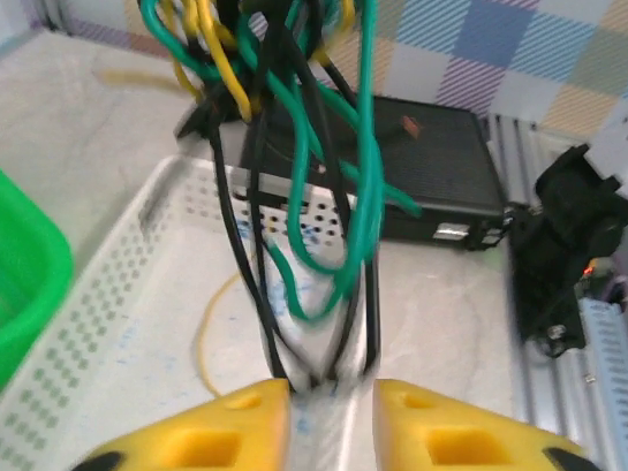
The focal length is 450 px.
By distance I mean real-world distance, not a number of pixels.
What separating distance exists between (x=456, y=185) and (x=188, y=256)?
29.3 centimetres

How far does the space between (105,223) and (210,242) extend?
11.1 centimetres

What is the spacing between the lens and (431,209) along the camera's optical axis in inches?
18.25

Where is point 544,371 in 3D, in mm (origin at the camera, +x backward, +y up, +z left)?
(-428, -131, -223)

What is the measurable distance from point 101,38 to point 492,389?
804 mm

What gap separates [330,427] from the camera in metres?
0.344

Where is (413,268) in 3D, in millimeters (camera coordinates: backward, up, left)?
(-490, -36, -108)

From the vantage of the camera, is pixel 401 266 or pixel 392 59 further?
pixel 392 59

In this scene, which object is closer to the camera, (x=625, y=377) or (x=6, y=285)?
(x=6, y=285)

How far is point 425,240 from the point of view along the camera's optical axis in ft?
1.623

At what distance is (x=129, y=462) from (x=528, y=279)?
492 millimetres

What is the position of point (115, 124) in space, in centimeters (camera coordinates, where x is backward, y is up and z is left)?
(-58.0, 14.1, 25.2)

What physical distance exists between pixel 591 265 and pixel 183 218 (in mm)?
471

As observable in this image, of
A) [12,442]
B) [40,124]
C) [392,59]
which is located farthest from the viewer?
[392,59]

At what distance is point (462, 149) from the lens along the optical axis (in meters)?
0.534

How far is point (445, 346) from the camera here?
0.433 metres

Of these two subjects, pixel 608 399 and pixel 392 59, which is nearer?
pixel 608 399

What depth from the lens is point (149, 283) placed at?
430 mm

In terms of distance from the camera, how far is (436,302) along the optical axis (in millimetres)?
465

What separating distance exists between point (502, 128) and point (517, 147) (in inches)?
1.94

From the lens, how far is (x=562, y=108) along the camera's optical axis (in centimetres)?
69.4

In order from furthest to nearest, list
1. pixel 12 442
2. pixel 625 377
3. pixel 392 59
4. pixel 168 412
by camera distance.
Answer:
pixel 392 59 → pixel 625 377 → pixel 168 412 → pixel 12 442

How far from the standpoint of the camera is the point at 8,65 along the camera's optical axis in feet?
2.072
